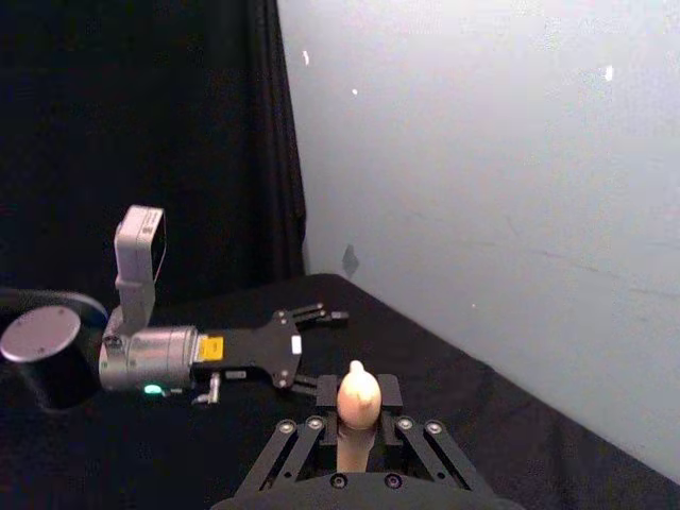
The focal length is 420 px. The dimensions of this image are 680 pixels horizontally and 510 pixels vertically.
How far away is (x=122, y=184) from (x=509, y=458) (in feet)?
2.742

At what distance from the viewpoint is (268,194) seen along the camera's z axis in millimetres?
985

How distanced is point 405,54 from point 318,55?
10.73 inches

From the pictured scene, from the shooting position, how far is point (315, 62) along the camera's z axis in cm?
82.4

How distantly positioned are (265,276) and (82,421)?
598 mm

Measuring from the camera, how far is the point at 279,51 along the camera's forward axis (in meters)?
0.929

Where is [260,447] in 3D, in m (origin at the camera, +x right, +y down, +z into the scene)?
(-0.082, 0.206, 0.446)

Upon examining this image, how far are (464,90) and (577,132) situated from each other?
15.8 cm

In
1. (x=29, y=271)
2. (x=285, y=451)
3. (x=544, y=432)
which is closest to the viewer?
(x=285, y=451)

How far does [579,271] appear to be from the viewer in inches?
16.85

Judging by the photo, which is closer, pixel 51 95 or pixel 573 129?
pixel 573 129

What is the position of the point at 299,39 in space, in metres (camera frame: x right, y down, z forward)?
(-0.080, -0.447, 0.863)

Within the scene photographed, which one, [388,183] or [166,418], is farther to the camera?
[388,183]

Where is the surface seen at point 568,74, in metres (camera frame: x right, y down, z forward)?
(0.221, -0.173, 0.396)

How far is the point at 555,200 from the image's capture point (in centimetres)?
43.6

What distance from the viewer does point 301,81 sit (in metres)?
0.892

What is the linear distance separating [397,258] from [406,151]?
0.595ft

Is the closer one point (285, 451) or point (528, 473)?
point (285, 451)

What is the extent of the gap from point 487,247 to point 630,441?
0.825 feet

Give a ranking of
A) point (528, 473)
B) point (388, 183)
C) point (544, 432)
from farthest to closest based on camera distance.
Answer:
1. point (388, 183)
2. point (544, 432)
3. point (528, 473)

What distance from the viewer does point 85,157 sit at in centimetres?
81.5

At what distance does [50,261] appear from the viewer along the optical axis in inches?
32.62

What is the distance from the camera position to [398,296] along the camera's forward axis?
733 mm
